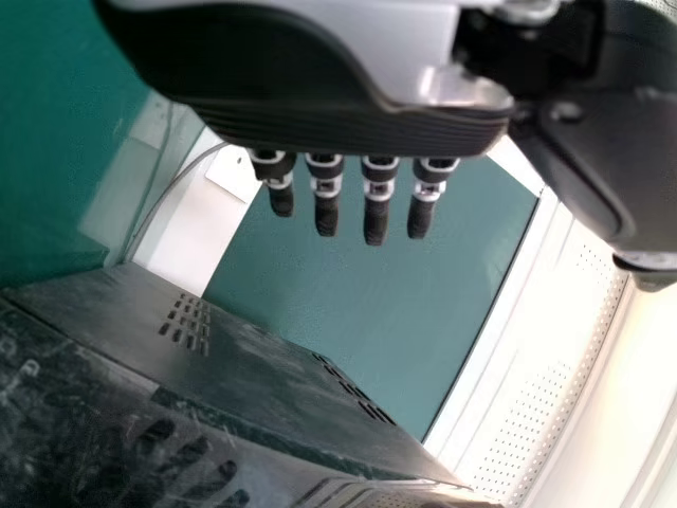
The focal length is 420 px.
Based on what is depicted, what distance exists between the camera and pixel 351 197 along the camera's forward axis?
0.63 meters

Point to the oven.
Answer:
(233, 360)
